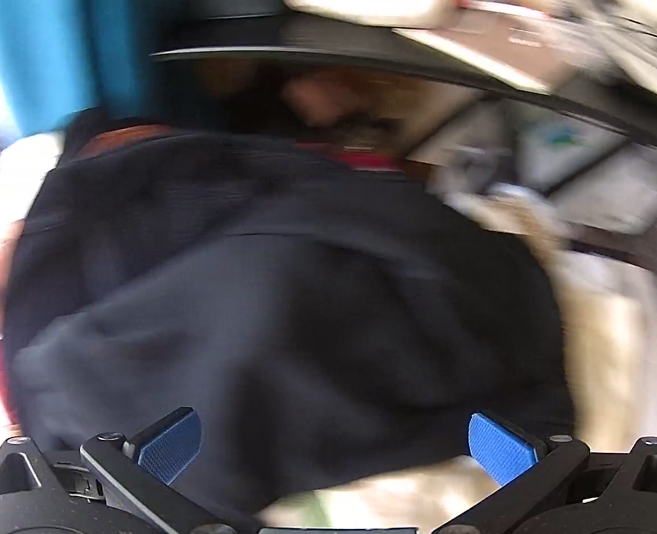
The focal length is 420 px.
[request] Guess how far the surface at column 343, row 387 is from the lens.
[reply] ~24.6 centimeters.
[request] need distance the surface at column 224, row 459 to the surface at column 332, row 129
[reply] ~70.1 centimeters.
[request] How far does the surface at column 399, row 108 sit from the surface at column 300, row 319?
[reply] ~78.6 centimeters.
[request] Of the surface at column 175, row 194 and the surface at column 224, row 459, which one is farther from the camera?
[reply] The surface at column 175, row 194.
[request] Give me the depth of the surface at column 399, row 108.
[reply] ~90.9 centimeters.
[request] Does the surface at column 599, row 389 sit beyond the 70 centimeters mark from the camera?
[reply] No.
[request] Checking: how far is the surface at column 332, row 129 from my camera right now?
[reply] ~80.1 centimeters.
[request] Depth estimate for the surface at column 300, row 319, please.
[reply] ~25.2 centimeters.
